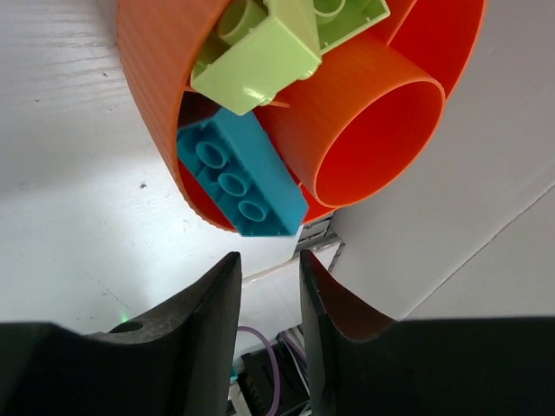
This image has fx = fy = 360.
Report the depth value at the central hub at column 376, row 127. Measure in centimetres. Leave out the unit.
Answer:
17
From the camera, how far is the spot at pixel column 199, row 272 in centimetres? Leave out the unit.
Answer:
38
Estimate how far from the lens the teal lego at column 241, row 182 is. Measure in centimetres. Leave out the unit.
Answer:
14
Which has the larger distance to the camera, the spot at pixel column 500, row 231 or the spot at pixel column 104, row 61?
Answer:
spot at pixel column 500, row 231
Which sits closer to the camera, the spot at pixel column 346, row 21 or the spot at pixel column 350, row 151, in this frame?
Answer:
spot at pixel column 346, row 21
